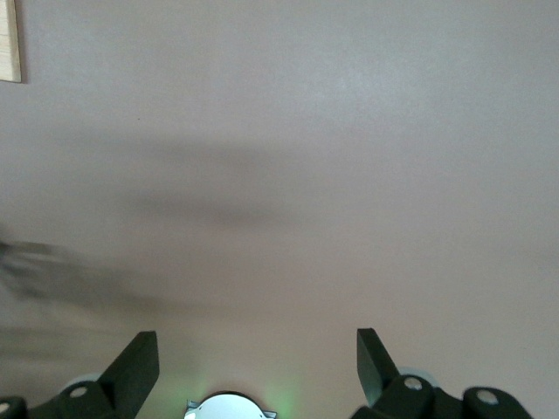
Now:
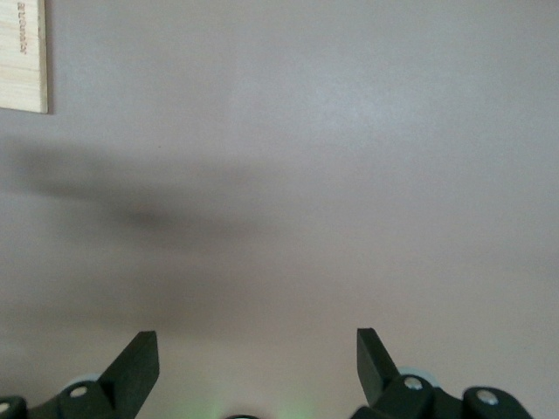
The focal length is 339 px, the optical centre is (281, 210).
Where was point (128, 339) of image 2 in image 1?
[111, 316]
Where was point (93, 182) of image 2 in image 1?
[71, 155]
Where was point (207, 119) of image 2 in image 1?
[187, 91]
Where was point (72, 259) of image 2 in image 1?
[52, 235]
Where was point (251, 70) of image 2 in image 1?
[234, 38]
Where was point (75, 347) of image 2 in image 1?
[58, 324]
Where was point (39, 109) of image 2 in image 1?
[11, 77]
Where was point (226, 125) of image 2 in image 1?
[207, 97]
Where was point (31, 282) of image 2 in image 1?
[12, 257]
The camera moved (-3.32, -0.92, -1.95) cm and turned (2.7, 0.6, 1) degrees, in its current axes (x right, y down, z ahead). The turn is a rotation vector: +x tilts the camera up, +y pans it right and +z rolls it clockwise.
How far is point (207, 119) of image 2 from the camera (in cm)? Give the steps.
In image 1: (187, 91)
Lens distortion: small
Corrected for the turn = (187, 91) rotated by (-2.7, -0.6, -1) degrees = (183, 110)
Parallax in x = 183 - 207 = -24 px
Pixels from centre = 183 - 281 = -98 px
Depth = (focal length * move right - pixels from centre * move ahead) / parallax = (339 * (-3.32) - (-98) * (-1.95)) / (-24) = (-1125.48 - 191.1) / (-24) = -1316.58 / (-24) = 54.9 cm
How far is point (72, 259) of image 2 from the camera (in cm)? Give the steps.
In image 1: (52, 235)
Lens distortion: small
Corrected for the turn = (52, 235) rotated by (-2.7, -0.6, -1) degrees = (46, 255)
Parallax in x = 46 - 72 = -26 px
Pixels from centre = 46 - 281 = -235 px
Depth = (focal length * move right - pixels from centre * move ahead) / parallax = (339 * (-3.32) - (-235) * (-1.95)) / (-26) = (-1125.48 - 458.25) / (-26) = -1583.73 / (-26) = 60.9 cm
